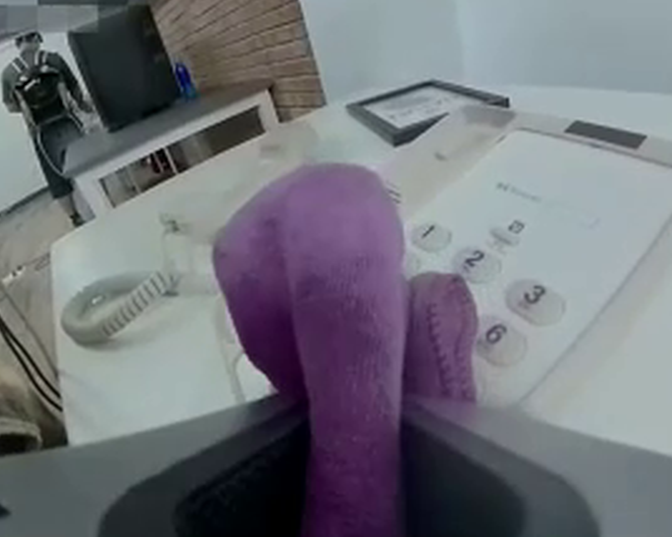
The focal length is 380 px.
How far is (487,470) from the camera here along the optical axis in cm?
6.8

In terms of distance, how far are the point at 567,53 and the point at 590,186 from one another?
0.400m

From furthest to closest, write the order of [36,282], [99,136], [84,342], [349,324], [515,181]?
[36,282] → [99,136] → [84,342] → [515,181] → [349,324]

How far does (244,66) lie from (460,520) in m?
1.683

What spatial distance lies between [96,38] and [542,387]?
190.4 centimetres

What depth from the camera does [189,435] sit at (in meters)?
0.081

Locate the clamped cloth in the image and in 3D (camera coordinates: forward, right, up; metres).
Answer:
(334, 397), at (0.092, 0.000, -0.032)

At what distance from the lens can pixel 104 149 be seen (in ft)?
4.041

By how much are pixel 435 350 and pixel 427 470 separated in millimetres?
34

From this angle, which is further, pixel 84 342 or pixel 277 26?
pixel 277 26

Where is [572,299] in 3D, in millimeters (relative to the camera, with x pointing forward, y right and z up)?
(115, 79, -12)

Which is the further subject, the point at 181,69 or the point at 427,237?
the point at 181,69

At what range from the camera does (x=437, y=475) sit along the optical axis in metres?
0.084

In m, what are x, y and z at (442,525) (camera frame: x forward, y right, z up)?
(0.085, 0.025, -0.064)

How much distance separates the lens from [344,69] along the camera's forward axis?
2.391ft

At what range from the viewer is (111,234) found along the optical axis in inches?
16.26

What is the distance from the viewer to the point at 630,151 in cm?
13.3

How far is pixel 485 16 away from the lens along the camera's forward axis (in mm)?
441
